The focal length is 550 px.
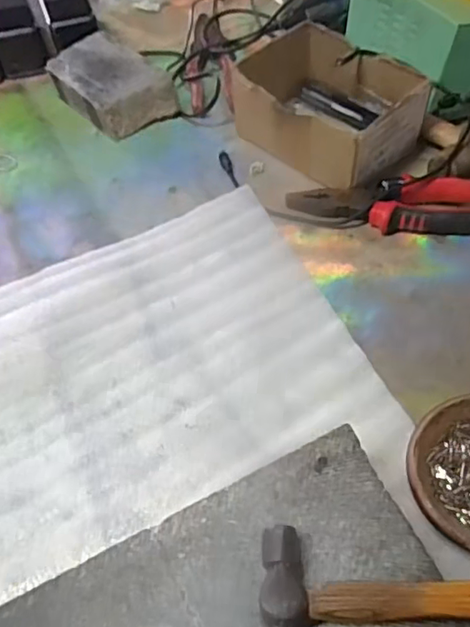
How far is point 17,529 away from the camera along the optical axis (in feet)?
1.162

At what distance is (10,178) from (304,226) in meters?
0.301

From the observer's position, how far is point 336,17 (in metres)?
0.691

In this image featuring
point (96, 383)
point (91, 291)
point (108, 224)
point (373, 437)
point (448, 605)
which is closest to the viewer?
point (448, 605)

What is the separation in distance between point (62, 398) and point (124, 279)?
11.8 cm

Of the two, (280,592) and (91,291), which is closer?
(280,592)

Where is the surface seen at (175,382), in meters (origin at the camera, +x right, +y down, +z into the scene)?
(-0.044, 0.053, 0.419)

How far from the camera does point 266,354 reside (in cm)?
42.9

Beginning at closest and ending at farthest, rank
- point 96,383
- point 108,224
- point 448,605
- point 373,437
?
point 448,605, point 373,437, point 96,383, point 108,224

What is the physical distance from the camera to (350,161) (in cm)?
50.5

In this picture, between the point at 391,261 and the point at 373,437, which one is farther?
the point at 391,261

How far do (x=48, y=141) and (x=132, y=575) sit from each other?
49.5 centimetres

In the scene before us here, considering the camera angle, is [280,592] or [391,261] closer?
[280,592]

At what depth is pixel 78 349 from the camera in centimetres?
43.7

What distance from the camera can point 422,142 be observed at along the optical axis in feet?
1.908

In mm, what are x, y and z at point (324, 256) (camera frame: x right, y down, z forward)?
(80, -48, 491)

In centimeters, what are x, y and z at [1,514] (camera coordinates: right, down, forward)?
(-15.2, 13.3, 36.2)

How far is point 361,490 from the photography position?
29.7 cm

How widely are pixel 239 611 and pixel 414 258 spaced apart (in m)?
0.339

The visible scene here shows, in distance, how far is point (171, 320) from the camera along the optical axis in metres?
0.456

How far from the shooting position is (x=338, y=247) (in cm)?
49.9

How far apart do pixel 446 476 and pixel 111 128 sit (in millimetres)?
475

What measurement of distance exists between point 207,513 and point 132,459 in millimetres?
101
